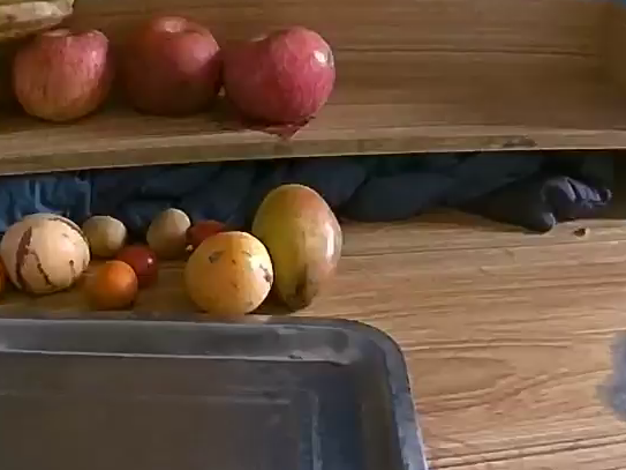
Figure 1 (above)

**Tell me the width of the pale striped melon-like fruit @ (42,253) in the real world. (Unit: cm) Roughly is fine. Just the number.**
5

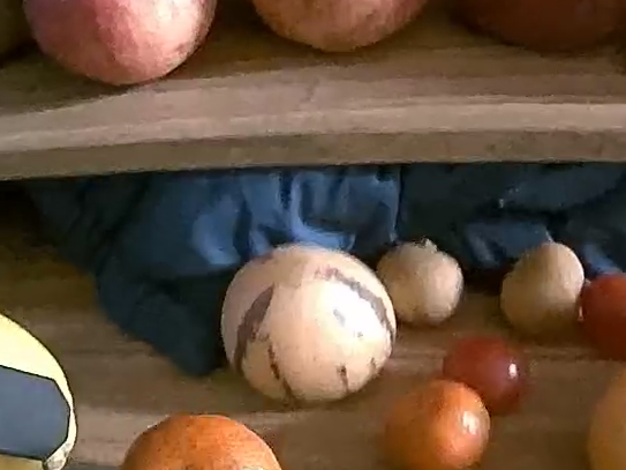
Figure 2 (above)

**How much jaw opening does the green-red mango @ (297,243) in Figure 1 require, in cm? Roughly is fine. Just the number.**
4

